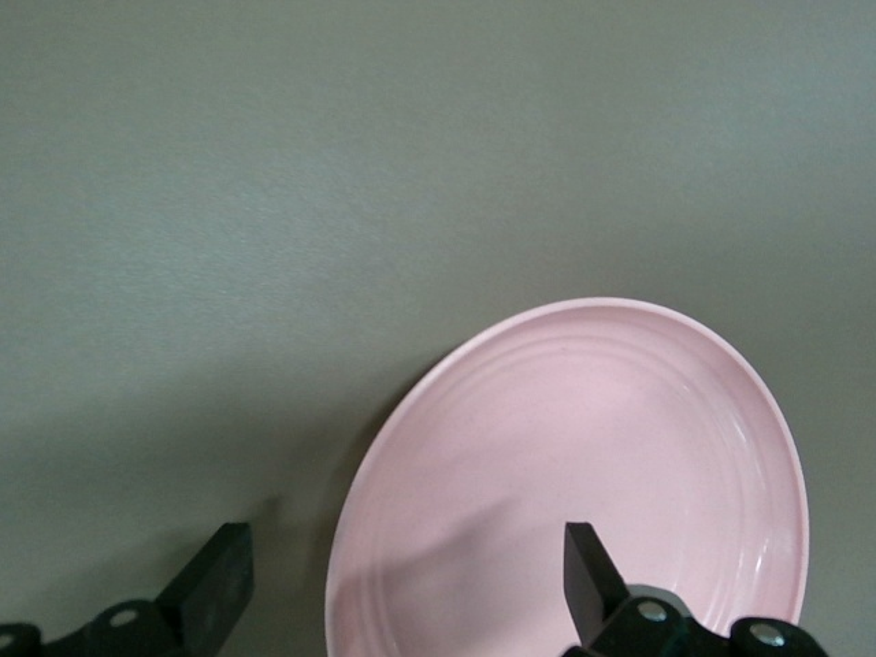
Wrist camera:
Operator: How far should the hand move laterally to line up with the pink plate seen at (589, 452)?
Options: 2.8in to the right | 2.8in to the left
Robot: 2.8in to the right
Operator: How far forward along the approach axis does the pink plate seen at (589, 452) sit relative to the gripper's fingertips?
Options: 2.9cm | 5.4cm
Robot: 5.4cm
